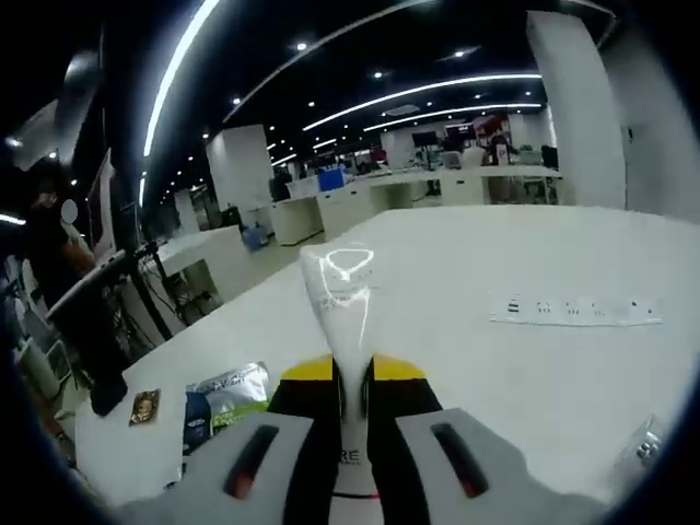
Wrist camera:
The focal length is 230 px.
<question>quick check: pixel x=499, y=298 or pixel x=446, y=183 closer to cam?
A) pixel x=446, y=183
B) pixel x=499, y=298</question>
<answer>B) pixel x=499, y=298</answer>
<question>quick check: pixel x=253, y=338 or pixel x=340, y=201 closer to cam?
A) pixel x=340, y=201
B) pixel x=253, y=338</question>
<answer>B) pixel x=253, y=338</answer>
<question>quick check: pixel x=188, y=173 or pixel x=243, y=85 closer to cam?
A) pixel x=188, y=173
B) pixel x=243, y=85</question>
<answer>B) pixel x=243, y=85</answer>
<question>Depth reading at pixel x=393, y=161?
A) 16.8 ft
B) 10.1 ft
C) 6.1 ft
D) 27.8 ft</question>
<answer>A) 16.8 ft</answer>
